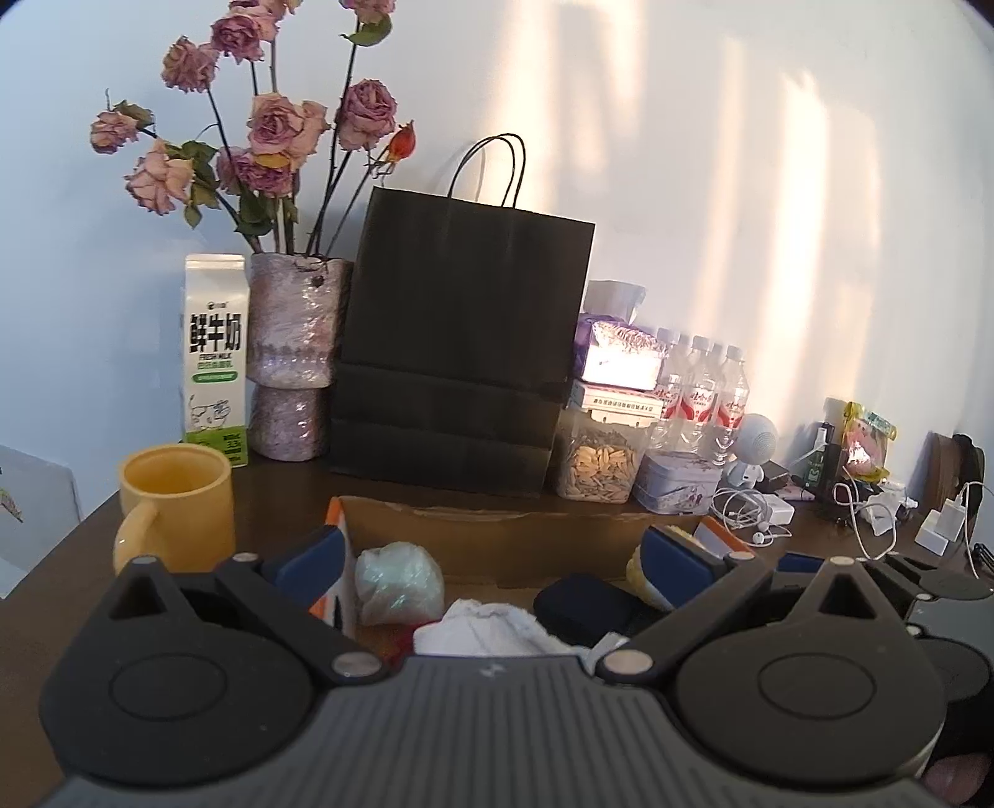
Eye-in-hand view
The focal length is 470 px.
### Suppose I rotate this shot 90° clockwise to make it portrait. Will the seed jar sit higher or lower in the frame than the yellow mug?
lower

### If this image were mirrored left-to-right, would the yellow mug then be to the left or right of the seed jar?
right

